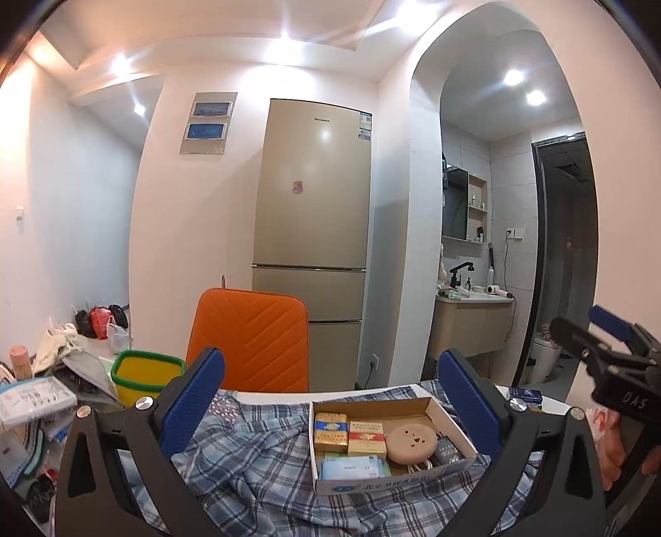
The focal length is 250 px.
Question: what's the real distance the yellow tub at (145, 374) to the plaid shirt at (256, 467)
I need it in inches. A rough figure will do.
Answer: 10 inches.

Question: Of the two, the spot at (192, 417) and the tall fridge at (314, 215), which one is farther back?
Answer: The tall fridge at (314, 215).

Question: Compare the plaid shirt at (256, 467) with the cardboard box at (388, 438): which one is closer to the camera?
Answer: The plaid shirt.

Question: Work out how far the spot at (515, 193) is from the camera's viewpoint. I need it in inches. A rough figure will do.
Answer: 66 inches.

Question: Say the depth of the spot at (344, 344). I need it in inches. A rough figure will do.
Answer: 47 inches.

